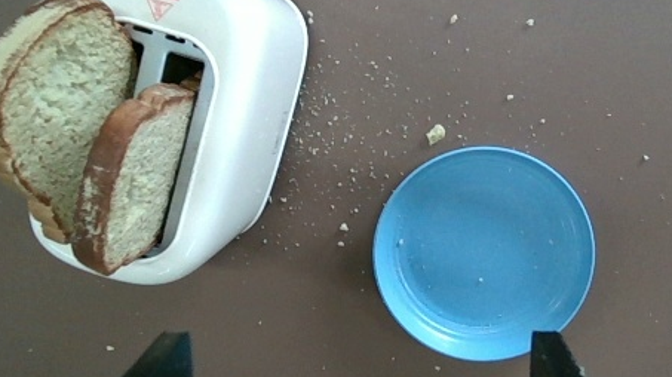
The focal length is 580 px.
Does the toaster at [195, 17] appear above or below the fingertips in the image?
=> above
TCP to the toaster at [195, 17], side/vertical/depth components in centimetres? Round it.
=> left by 12 / up by 11 / forward by 21
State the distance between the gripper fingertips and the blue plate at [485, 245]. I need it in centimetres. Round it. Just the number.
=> 38
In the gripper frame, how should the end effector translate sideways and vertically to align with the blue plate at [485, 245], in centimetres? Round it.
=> right by 9 / down by 8
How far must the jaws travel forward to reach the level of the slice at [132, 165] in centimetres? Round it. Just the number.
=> 15
